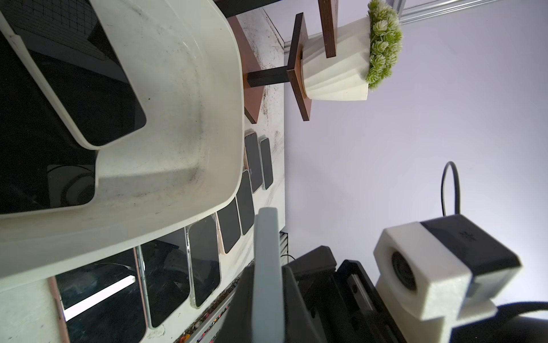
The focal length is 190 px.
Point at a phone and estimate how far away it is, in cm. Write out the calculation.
Location: (265, 142)
Endpoints: (264, 138), (268, 187)
Apparent size = √((268 − 264)² + (187 − 138)²) = 49 px
True size ≈ 15.3 cm
Distance = focal length × true size / apparent size = 190 × 15.3 / 49 = 59.3 cm
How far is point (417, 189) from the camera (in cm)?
65.0
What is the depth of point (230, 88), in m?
0.361
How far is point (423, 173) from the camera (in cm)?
63.9
